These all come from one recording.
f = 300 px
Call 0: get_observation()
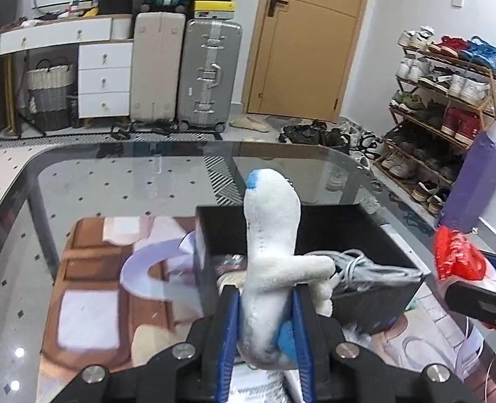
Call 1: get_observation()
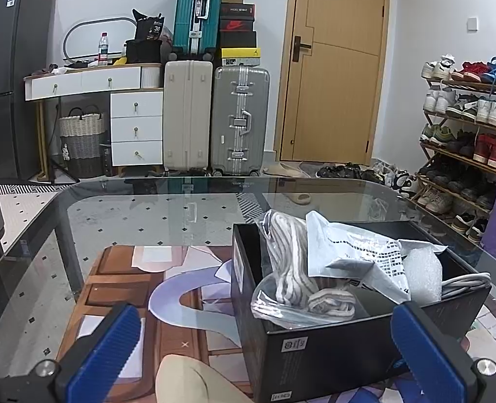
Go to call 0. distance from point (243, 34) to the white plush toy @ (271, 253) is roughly 7.8 ft
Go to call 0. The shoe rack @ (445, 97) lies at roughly 4.3 ft from the camera.
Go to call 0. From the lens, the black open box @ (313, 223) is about 1.0 ft away.
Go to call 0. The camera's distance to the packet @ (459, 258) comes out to 0.5 ft.
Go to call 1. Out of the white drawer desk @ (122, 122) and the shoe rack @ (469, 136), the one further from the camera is the white drawer desk.
